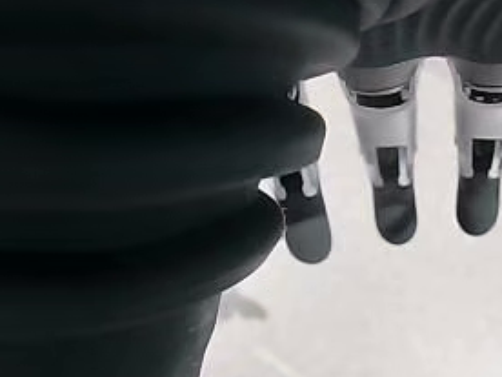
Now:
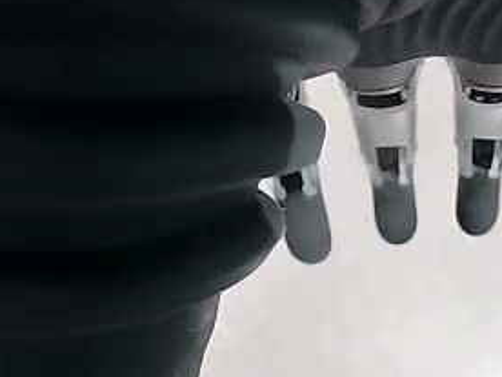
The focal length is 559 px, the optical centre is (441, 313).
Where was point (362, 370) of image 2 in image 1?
out of view
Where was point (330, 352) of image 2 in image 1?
out of view
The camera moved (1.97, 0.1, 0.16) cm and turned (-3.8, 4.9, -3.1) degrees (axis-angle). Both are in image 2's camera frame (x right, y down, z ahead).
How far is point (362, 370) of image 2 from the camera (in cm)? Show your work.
In image 1: out of view, so can't triangulate
Estimated depth ~ 58.2 cm
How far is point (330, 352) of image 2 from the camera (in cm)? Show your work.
In image 1: out of view, so can't triangulate
Estimated depth ~ 58.1 cm
